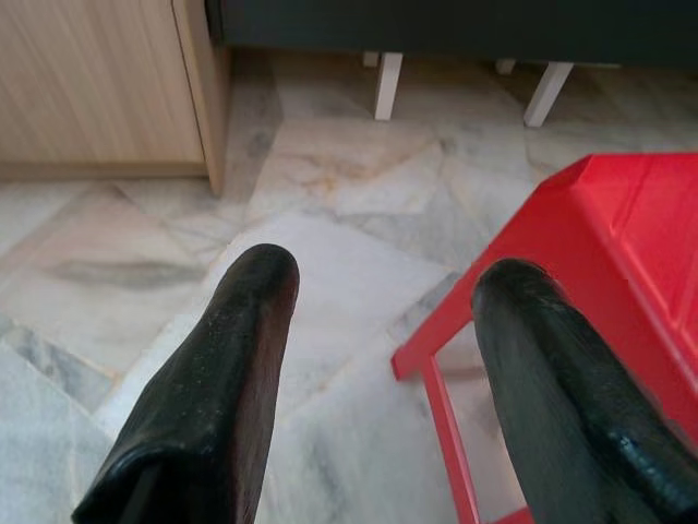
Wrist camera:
<question>Give me the depth of the stool seen at (633, 218).</question>
<answer>296 mm.</answer>
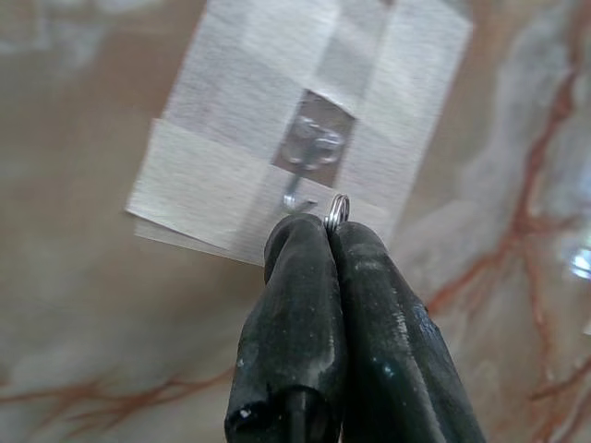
<question>Give me the depth of the spot at (381, 153).</question>
<answer>135 mm.</answer>
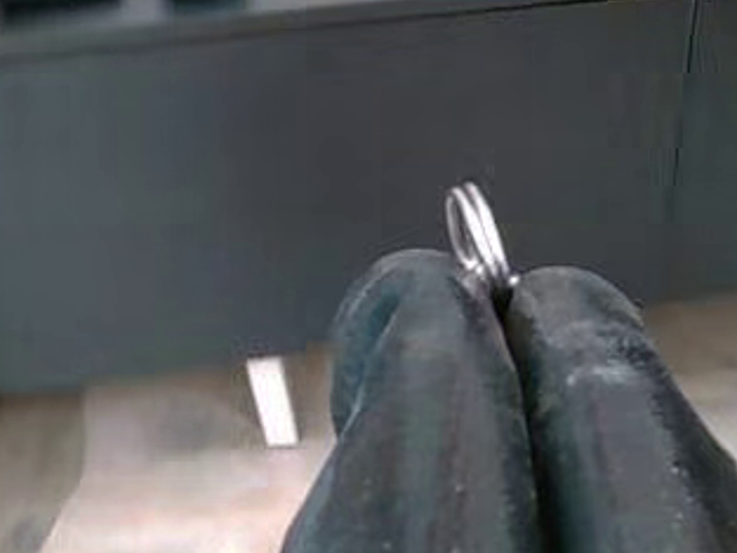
<question>Give me the depth of the spot at (180, 330).</question>
<answer>903 mm.</answer>
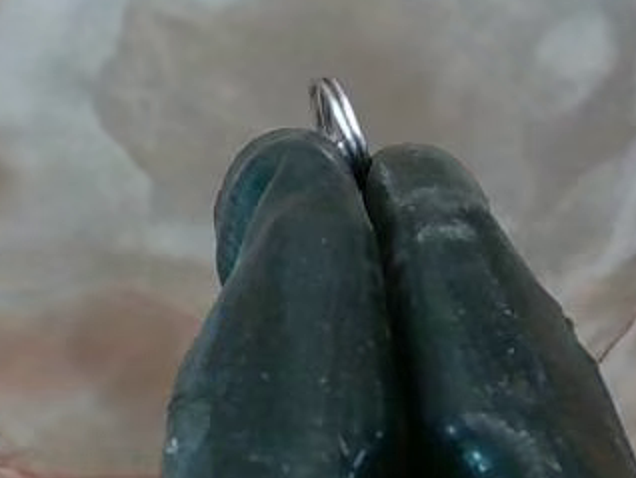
<question>Give me the depth of the spot at (315, 239).</question>
<answer>69 mm.</answer>
